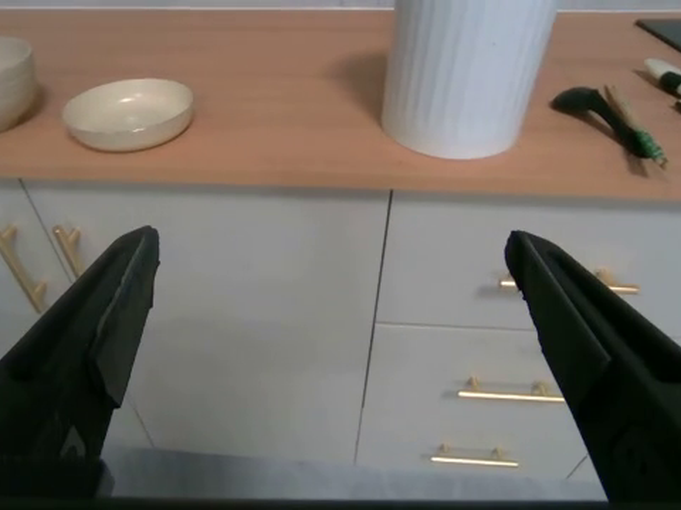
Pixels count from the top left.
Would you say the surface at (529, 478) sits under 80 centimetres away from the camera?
no

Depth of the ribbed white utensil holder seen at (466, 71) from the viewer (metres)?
0.399 metres

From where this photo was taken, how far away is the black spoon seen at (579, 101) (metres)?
0.533 metres

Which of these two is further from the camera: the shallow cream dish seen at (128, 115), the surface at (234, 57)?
the surface at (234, 57)

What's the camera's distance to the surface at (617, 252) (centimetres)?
52.0 centimetres

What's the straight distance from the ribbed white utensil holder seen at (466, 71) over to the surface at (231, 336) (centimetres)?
44.1 centimetres

